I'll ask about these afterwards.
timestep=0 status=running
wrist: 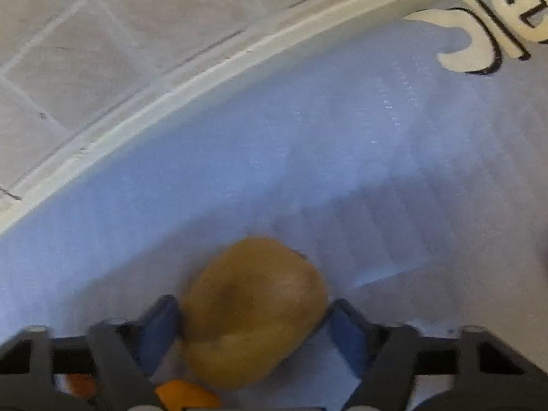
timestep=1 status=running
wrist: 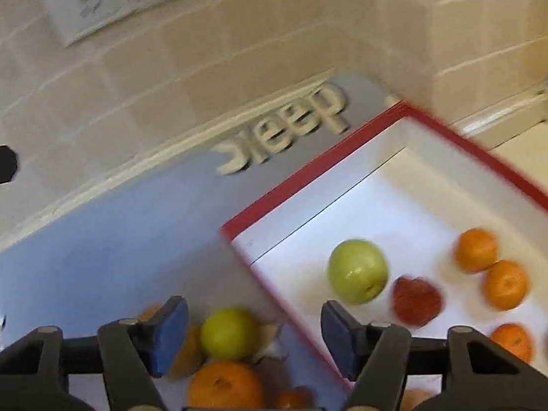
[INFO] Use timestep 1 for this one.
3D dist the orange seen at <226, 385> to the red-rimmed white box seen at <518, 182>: 29 centimetres
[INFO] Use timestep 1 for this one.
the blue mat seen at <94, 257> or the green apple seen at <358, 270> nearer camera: The green apple
